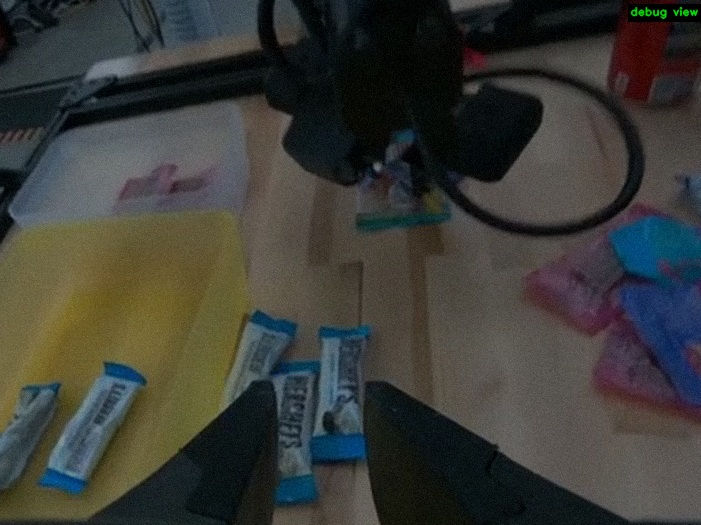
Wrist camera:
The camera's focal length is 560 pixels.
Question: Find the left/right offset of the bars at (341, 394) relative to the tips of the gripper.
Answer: 30 millimeters to the right.

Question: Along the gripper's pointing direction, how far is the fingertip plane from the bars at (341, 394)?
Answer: 186 millimeters.

